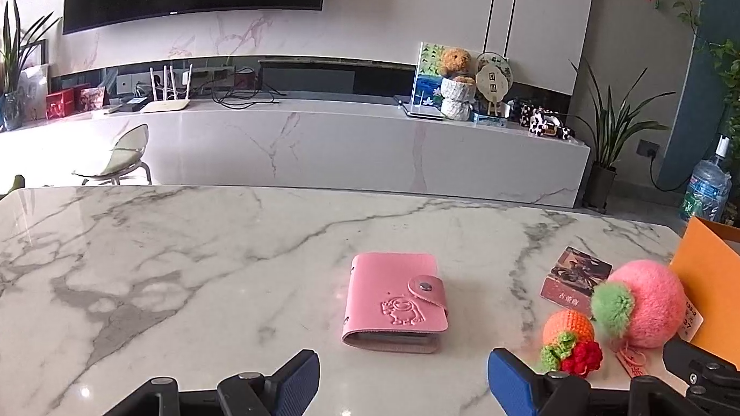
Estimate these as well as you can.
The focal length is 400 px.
> Before I do anything, I need to know how wide the pink wallet is.
a) 12.0 centimetres
b) 19.0 centimetres
c) 30.2 centimetres
d) 7.6 centimetres
d)
> i need the depth for the pink ball
a) 28.1 centimetres
b) 13.2 centimetres
a)
